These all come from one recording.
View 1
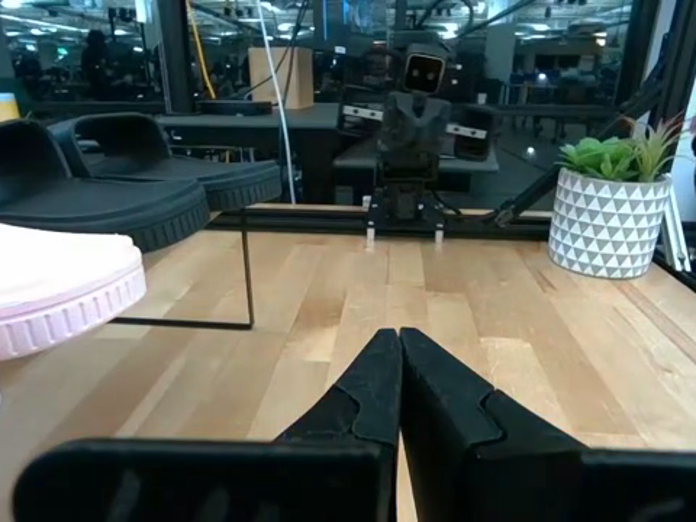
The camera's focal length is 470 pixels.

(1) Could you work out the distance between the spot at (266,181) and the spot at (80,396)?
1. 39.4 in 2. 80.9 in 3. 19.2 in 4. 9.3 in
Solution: 4.
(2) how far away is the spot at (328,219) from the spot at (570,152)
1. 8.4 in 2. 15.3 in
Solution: 2.
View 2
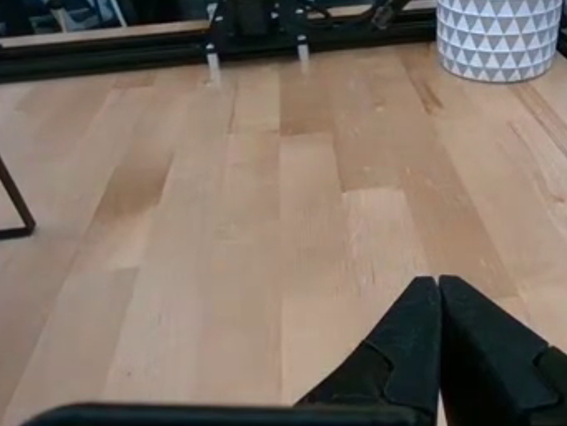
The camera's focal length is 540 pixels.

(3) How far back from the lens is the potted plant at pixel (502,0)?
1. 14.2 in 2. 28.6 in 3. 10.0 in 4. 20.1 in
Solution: 4.
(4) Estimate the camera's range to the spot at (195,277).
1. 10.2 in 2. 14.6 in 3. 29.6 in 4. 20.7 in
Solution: 2.
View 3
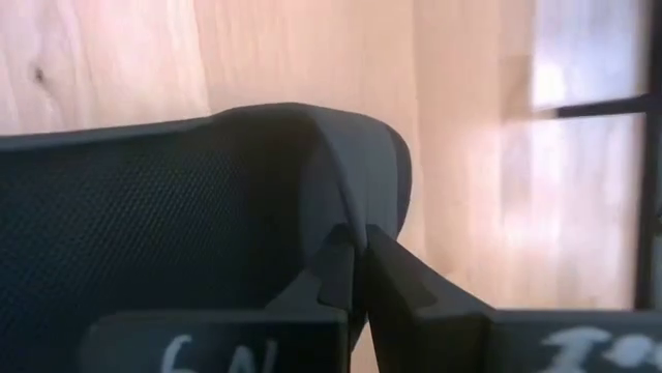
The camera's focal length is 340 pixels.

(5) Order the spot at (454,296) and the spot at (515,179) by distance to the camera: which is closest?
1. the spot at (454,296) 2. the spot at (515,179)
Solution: 1.
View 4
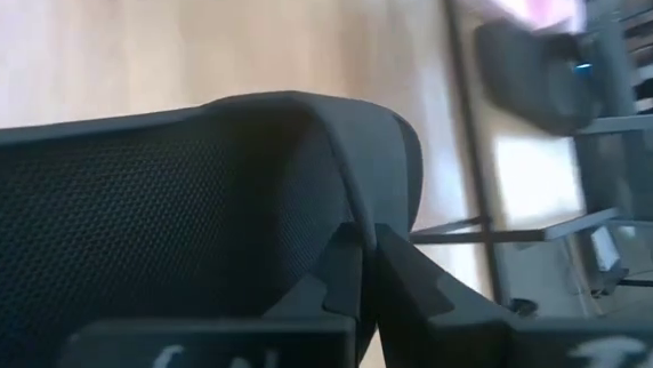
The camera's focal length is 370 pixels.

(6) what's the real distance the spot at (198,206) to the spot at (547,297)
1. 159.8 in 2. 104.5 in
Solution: 2.
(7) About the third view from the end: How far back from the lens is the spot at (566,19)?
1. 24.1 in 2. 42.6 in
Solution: 1.
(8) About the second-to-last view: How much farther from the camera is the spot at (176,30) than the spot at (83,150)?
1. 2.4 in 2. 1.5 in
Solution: 1.
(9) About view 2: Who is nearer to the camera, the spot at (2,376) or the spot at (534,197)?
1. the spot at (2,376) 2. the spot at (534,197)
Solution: 1.
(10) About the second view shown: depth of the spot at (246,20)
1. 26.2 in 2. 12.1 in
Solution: 1.
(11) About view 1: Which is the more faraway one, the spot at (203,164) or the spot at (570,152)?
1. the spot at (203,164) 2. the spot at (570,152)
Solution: 2.
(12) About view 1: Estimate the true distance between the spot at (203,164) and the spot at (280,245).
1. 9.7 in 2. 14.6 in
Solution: 2.
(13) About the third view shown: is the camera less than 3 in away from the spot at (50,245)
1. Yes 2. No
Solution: 2.
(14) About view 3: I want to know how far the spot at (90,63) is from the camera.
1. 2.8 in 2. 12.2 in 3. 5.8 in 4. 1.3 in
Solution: 3.
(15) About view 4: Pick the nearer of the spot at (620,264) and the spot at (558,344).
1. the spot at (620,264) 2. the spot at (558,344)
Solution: 2.
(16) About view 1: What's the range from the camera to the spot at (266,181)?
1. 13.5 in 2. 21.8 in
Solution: 1.
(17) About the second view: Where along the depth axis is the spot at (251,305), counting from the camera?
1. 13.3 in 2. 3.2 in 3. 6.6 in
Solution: 1.
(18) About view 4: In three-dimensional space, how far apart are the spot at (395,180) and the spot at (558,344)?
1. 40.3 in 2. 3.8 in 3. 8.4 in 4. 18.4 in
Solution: 2.
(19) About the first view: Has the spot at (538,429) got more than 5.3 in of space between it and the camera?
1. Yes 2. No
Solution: 2.
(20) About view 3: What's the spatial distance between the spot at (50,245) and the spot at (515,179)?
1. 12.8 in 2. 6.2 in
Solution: 1.
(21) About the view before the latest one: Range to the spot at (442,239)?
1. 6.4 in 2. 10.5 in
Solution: 2.
